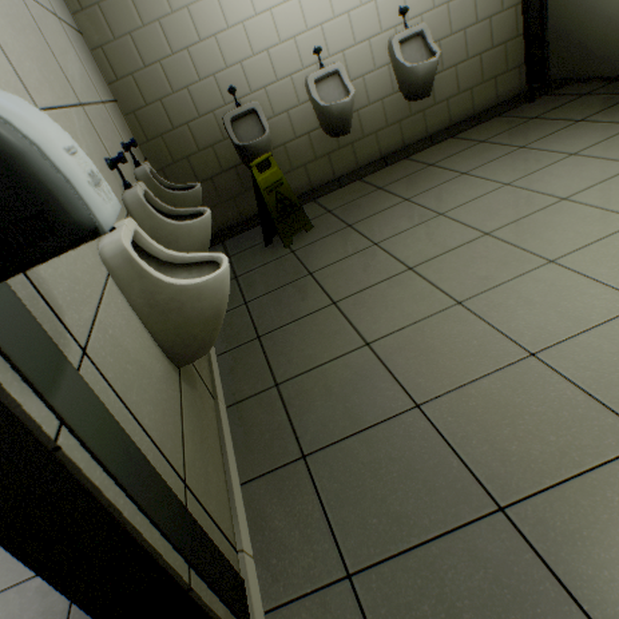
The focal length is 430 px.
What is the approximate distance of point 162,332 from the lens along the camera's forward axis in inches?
57.5

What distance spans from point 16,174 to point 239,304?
2.48 meters

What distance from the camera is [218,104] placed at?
3768mm

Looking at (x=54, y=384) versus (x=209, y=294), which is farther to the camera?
(x=209, y=294)

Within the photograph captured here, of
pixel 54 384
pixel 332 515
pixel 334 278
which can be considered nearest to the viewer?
pixel 54 384

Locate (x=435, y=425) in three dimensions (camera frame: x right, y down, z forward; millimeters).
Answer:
(464, 443, 1655)

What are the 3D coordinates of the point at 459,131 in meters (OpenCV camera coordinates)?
(1.45, -1.75, 4.52)

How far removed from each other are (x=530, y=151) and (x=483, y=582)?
3.29 m

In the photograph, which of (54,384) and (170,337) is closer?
(54,384)

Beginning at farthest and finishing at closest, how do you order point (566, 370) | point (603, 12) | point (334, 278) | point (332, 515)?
point (603, 12)
point (334, 278)
point (566, 370)
point (332, 515)

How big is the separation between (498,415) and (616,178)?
1974 millimetres

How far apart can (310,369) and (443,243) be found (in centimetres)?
125

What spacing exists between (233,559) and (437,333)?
1.34 metres

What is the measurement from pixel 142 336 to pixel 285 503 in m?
0.80

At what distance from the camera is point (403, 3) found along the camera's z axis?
389 centimetres

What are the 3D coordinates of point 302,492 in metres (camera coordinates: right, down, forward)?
(-0.03, 0.69, 1.57)

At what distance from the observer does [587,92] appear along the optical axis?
423 centimetres

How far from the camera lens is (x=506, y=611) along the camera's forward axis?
1112 millimetres

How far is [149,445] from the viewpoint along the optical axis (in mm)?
1017

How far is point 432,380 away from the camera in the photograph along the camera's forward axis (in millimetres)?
1853

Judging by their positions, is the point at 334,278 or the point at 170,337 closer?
the point at 170,337

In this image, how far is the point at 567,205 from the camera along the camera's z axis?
2.70 meters

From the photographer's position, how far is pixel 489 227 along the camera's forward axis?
2767 millimetres
